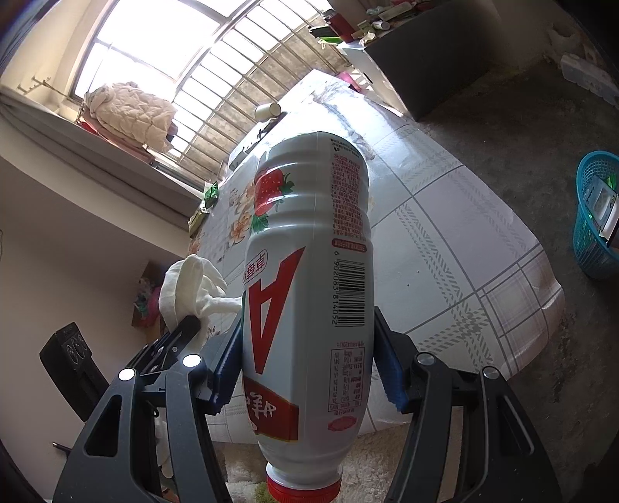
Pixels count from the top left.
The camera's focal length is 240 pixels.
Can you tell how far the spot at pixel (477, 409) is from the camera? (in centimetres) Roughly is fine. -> about 5 cm
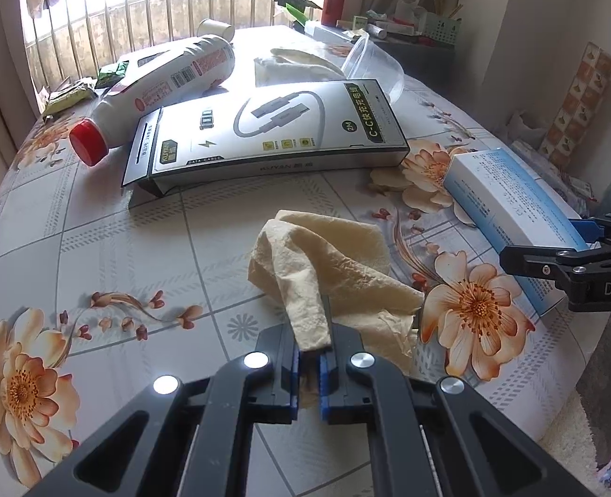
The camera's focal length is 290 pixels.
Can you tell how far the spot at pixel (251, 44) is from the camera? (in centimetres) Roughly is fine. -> about 55 cm
